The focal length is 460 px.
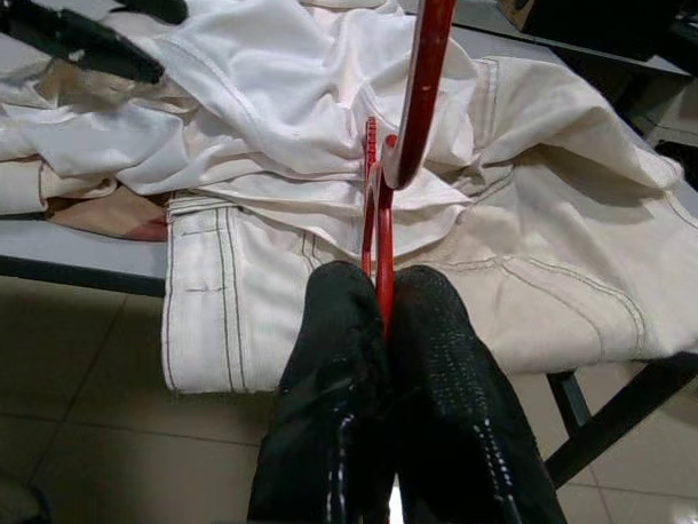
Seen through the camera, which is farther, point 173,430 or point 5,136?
point 173,430

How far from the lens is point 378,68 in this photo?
302mm

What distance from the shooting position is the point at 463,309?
0.258 ft

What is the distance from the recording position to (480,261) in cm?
27.3

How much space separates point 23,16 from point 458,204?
0.780ft

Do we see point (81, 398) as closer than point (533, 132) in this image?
No

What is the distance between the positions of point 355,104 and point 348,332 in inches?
9.43

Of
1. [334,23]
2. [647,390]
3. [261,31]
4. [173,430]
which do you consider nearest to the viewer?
[261,31]

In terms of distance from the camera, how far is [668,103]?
92.8 centimetres

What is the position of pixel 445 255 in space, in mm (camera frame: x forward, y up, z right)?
(262, 4, 56)

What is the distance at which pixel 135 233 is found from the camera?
24.0 centimetres

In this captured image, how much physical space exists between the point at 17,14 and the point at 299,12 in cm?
14.7

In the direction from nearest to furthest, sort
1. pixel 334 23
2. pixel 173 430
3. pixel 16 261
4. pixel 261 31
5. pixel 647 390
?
1. pixel 16 261
2. pixel 261 31
3. pixel 334 23
4. pixel 647 390
5. pixel 173 430

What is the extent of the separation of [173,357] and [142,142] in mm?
122

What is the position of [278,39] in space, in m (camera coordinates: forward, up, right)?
(0.279, 0.138, -0.044)

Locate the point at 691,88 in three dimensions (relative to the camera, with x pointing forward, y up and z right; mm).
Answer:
(901, 347, 685)

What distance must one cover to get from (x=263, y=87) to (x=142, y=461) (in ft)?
2.729

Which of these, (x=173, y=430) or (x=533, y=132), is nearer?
(x=533, y=132)

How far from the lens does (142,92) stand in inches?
9.98

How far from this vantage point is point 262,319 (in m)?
0.195

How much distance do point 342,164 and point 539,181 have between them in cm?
15.4

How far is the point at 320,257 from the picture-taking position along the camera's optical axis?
0.780 feet

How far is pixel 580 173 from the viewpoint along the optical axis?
0.349 metres
